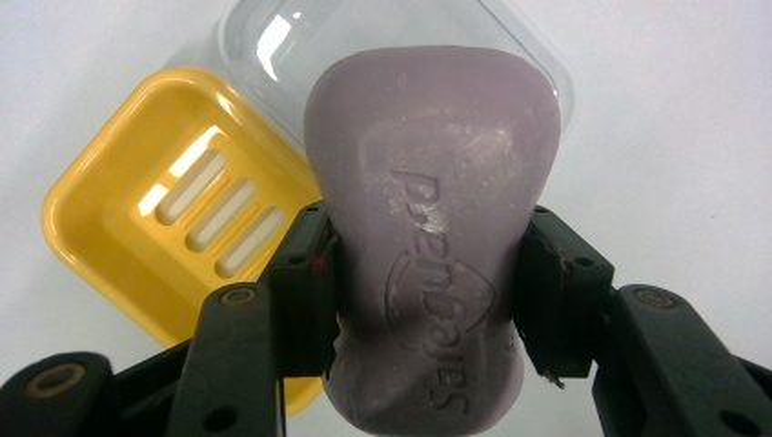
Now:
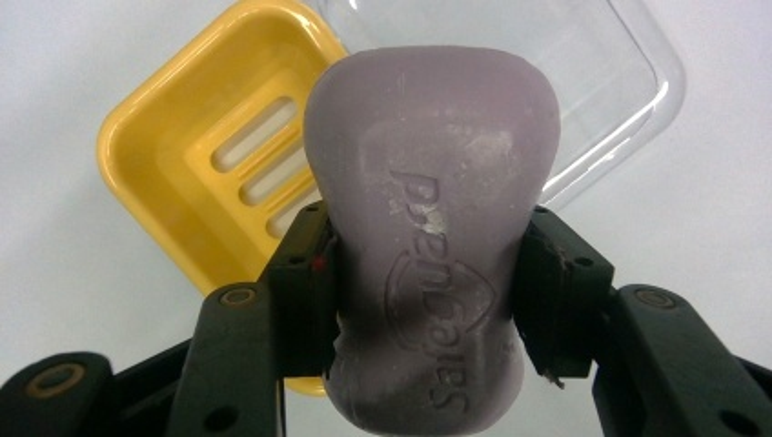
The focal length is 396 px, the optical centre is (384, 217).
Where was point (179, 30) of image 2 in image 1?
[111, 101]
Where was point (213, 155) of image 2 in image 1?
[157, 210]
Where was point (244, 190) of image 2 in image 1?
[191, 238]
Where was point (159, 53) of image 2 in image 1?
[97, 124]
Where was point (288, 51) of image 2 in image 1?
[206, 110]
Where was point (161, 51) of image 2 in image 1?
[98, 122]
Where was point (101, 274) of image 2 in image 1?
[74, 329]
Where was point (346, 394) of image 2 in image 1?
on the gripper
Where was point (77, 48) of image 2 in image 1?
[22, 129]
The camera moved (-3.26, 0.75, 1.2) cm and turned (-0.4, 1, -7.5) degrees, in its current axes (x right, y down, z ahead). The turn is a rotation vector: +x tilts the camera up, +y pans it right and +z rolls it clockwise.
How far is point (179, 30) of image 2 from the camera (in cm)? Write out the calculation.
Match in image 1: (111, 101)
Lens distortion: small
With the camera's turn undone = (111, 101) rotated by (0.4, -1, 7.5) degrees = (118, 61)
Parallax in x = 118 - 179 = -61 px
Pixels from centre = 118 - 384 = -266 px
Depth = (focal length * move right - pixels from centre * move ahead) / parallax = (396 * (-3.26) - (-266) * 1.2) / (-61) = (-1290.96 - (-319.2)) / (-61) = -971.76 / (-61) = 15.9 cm
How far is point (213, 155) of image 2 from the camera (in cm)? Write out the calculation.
Match in image 1: (157, 210)
Lens distortion: small
With the camera's turn undone = (157, 210) rotated by (0.4, -1, 7.5) degrees = (151, 177)
Parallax in x = 151 - 213 = -62 px
Pixels from centre = 151 - 384 = -233 px
Depth = (focal length * move right - pixels from centre * move ahead) / parallax = (396 * (-3.26) - (-233) * 1.2) / (-62) = (-1290.96 - (-279.6)) / (-62) = -1011.36 / (-62) = 16.3 cm
